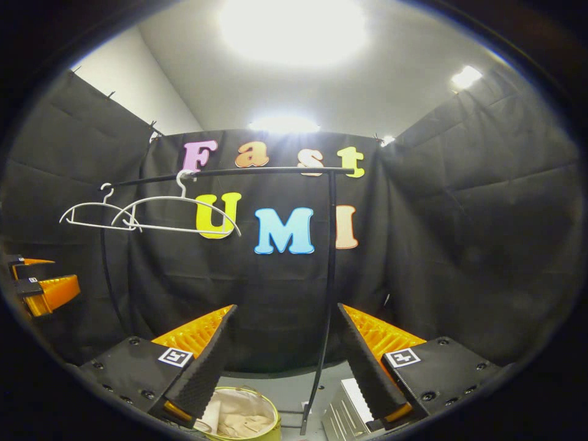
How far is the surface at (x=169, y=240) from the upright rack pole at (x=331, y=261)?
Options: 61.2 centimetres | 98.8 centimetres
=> 98.8 centimetres
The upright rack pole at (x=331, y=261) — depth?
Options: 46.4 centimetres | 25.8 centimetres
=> 46.4 centimetres
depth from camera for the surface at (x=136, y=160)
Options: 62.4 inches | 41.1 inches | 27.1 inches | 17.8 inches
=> 41.1 inches
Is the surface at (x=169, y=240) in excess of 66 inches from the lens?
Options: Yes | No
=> No
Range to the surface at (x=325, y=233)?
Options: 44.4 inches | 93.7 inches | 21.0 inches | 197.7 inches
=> 44.4 inches
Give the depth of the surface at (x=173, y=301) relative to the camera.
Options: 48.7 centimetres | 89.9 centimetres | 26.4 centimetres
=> 89.9 centimetres
